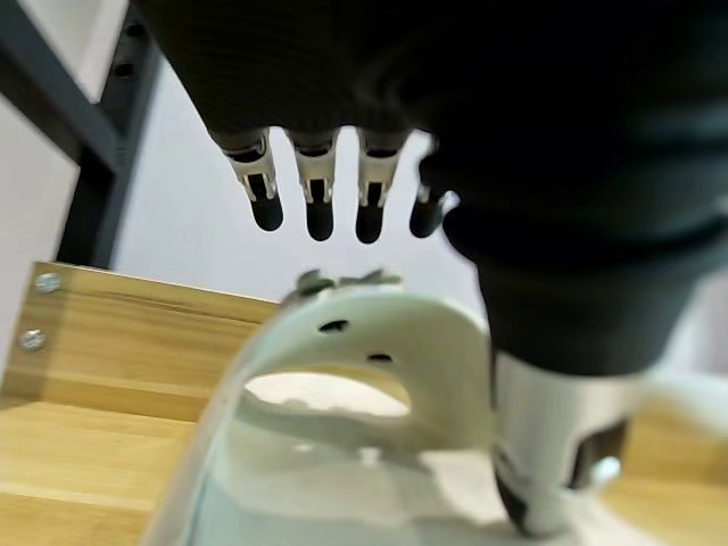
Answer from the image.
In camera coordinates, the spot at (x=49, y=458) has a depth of 14.4cm.
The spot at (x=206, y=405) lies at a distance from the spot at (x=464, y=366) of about 10.4cm.
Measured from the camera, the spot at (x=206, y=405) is 14.5cm away.
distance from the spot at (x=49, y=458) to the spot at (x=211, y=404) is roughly 7.6cm
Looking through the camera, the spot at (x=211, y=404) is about 13.5cm away.
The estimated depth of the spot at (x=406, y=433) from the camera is 13.8cm.
